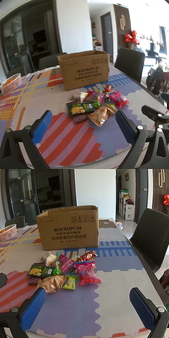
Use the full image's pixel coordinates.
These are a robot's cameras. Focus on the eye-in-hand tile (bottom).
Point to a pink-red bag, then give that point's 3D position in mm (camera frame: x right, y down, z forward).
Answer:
[87, 274], at (8, 53, 249)

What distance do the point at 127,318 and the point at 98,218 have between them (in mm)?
312

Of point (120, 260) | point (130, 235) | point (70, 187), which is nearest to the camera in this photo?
point (120, 260)

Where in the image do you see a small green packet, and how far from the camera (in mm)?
(70, 282), 248 mm

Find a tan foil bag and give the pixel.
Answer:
(53, 282)

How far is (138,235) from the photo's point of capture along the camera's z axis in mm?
796

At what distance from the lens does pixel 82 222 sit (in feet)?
1.122

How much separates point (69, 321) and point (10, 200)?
7.692ft

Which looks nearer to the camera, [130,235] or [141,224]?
[141,224]

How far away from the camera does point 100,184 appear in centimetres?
123.2

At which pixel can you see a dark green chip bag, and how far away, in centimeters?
[41,270], 28.6 centimeters

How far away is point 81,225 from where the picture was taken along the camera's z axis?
1.147 ft

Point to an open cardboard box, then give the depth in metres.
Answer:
[68,228], 0.358 metres

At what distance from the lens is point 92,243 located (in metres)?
0.394

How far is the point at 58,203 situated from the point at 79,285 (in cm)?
361.7

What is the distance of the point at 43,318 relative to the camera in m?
0.175

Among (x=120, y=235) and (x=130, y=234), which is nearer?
(x=120, y=235)

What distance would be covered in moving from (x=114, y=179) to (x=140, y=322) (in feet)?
5.382

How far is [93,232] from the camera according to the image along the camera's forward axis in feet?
1.198

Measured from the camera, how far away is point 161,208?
183.6 cm

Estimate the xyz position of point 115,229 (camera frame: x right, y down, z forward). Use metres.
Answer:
(0.182, -0.140, 0.564)

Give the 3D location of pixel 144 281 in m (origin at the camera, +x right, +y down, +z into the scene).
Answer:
(0.169, 0.077, 0.241)
